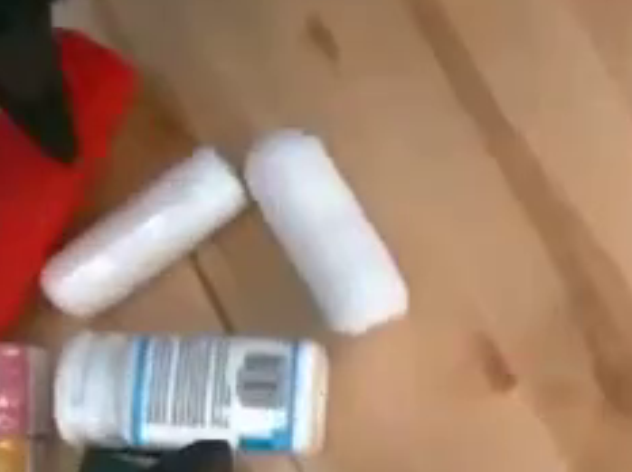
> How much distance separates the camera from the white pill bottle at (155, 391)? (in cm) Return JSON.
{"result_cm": 28}
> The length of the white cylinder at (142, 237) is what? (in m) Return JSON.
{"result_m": 0.08}
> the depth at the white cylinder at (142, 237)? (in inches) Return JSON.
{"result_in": 13}
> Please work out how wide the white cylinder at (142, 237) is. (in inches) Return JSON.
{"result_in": 1}
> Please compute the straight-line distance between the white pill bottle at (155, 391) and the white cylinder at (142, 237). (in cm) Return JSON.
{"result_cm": 7}
